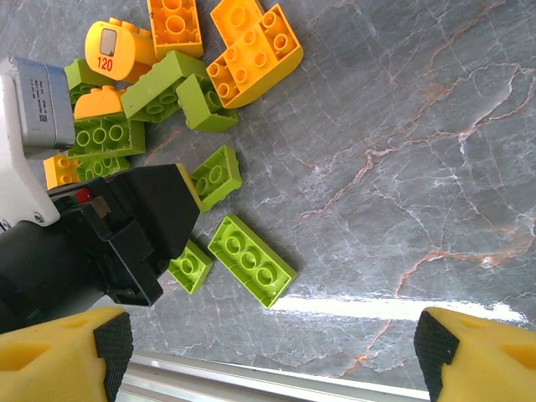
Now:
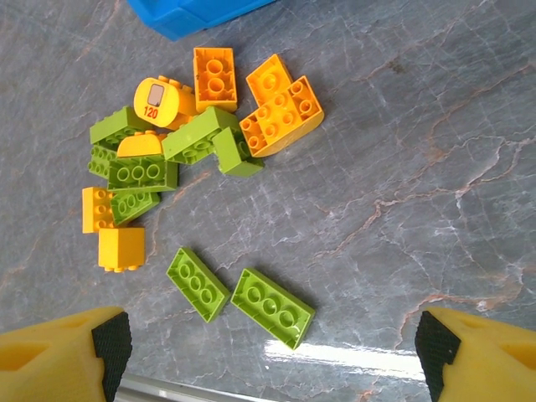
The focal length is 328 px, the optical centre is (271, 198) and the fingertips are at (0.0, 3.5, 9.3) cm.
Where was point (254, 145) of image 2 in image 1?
[224, 94]
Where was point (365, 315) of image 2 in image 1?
[358, 278]
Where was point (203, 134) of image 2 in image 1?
[166, 85]
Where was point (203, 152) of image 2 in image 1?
[170, 106]
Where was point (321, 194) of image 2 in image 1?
[304, 147]
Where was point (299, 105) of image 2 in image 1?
[273, 41]
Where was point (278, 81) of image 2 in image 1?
[247, 14]
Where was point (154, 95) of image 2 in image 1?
[106, 43]
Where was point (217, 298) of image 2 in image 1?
[198, 268]
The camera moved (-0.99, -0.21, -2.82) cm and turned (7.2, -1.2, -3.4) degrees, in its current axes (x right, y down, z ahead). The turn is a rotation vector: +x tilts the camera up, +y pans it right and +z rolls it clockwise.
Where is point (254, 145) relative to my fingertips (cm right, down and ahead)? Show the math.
In image 1: (224, 94)
Lens distortion: small
With the camera's turn undone = (224, 94) rotated by (-7.2, 1.2, 3.4) degrees = (237, 136)
Shift in x = 237 − 254 = -17 px
Pixels from centre = 237 − 271 = -34 px
Depth = (focal length × move right − pixels from centre × move ahead) ÷ shift = (328 × (-0.99) − (-34) × (-2.82)) ÷ (-17) = (-324.72 − 95.88) ÷ (-17) = -420.6 ÷ (-17) = 24.7 cm
Right of the camera = (x − centre x) × depth ÷ focal length = (254 − 271) × 24.7 ÷ 328 = -1.3 cm
Down from the camera = (y − centre y) × depth ÷ focal length = (145 − 198) × 24.7 ÷ 328 = -4.0 cm
Offset = (right, down, depth) − fingertips = (-1.3, -4.0, 24.7) − (0.0, 3.5, 9.3) = (-1.3, -7.5, 15.4) cm
If I closed now, would that point be between the fingertips? no
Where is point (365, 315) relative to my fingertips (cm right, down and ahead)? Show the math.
In image 1: (358, 278)
Lens distortion: small
With the camera's turn undone = (358, 278) rotated by (-7.2, 1.2, 3.4) degrees = (363, 329)
Shift in y = 329 − 315 = 14 px
Pixels from centre = 329 − 198 = 131 px
Depth = (focal length × move down − pixels from centre × move ahead) ÷ shift = (328 × (-0.21) − 131 × (-2.82)) ÷ 14 = (-68.88 − (-369.42)) ÷ 14 = 300.54 ÷ 14 = 21.5 cm
Right of the camera = (x − centre x) × depth ÷ focal length = (365 − 271) × 21.5 ÷ 328 = 6.2 cm
Down from the camera = (y − centre y) × depth ÷ focal length = (315 − 198) × 21.5 ÷ 328 = 7.7 cm
Offset = (right, down, depth) − fingertips = (6.2, 7.7, 21.5) − (0.0, 3.5, 9.3) = (6.2, 4.2, 12.2) cm
If I closed now, would that point be between the fingertips? no
